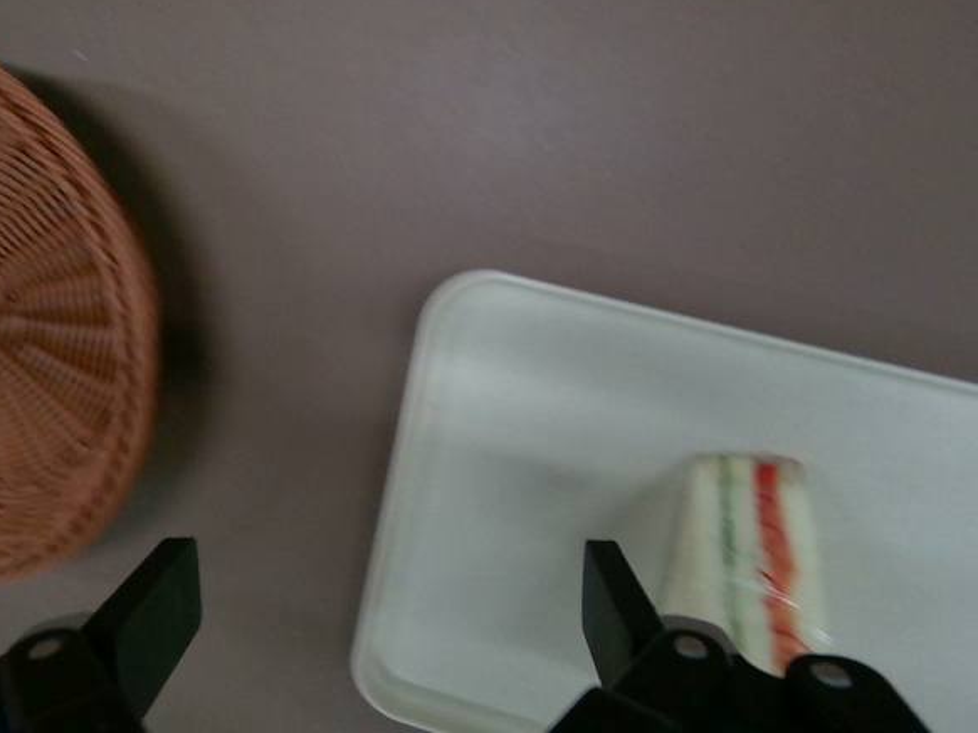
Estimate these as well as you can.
distance from fingertips to the tray at pixel (540, 429): 18 cm
